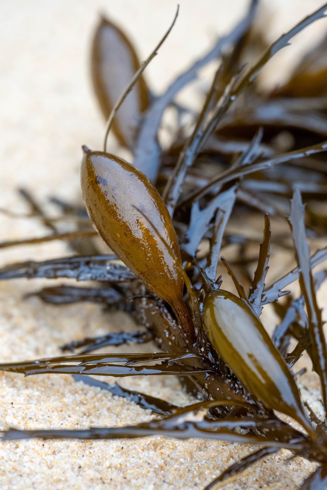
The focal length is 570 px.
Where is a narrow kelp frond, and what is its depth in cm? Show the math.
Pixel: (134, 81)
Edge pixels: (103, 150), (178, 5)
Apparent size = sqrt((178 - 103)^2 + (150 - 5)^2) = 163 px
Physical size ≈ 2.8 cm
Depth = focal length * physical size / apparent size = 570 * 2.8 / 163 = 9.8 cm
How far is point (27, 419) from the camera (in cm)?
9.4
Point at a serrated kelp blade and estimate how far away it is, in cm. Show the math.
Pixel: (260, 270)
Edge pixels: (257, 315), (267, 214)
Apparent size = sqrt((267 - 257)^2 + (315 - 214)^2) = 101 px
Physical size ≈ 1.6 cm
Depth = focal length * physical size / apparent size = 570 * 1.6 / 101 = 9.0 cm
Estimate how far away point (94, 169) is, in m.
0.09
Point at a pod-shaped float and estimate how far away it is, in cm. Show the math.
Pixel: (132, 227)
Edge pixels: (85, 149), (192, 330)
Apparent size = sqrt((192 - 85)^2 + (330 - 149)^2) = 210 px
Physical size ≈ 3.4 cm
Depth = focal length * physical size / apparent size = 570 * 3.4 / 210 = 9.2 cm
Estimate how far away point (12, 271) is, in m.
0.12
